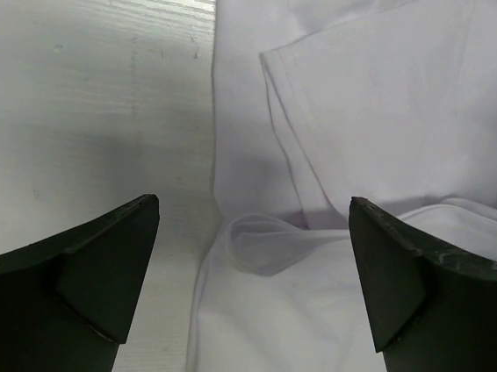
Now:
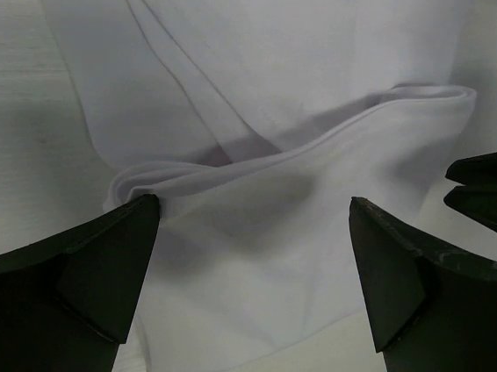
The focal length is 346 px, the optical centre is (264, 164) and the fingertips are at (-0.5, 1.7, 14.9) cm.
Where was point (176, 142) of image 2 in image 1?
[272, 201]
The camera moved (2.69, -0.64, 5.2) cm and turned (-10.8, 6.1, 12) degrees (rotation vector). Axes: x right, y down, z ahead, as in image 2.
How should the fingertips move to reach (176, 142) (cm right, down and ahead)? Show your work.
In image 1: (272, 201)
Lens distortion: small
With the camera's turn undone = (272, 201) rotated by (10.8, -6.1, -12) degrees = (236, 137)
Parallax in x = 236 - 176 = 60 px
Pixels from centre = 236 - 264 = -28 px
Depth = (focal length * move right - pixels from centre * move ahead) / parallax = (346 * 2.69 - (-28) * 5.2) / 60 = (930.74 - (-145.6)) / 60 = 1076.34 / 60 = 17.9 cm
Right of the camera = (x - centre x) * depth / focal length = (176 - 264) * 17.9 / 346 = -4.6 cm
Down from the camera = (y - centre y) * depth / focal length = (142 - 164) * 17.9 / 346 = -1.1 cm
From the fingertips = (right, down, depth) - fingertips = (-4.6, -1.1, 17.9) - (-0.5, 1.7, 14.9) = (-4.1, -2.8, 3.0) cm
Between the fingers? no
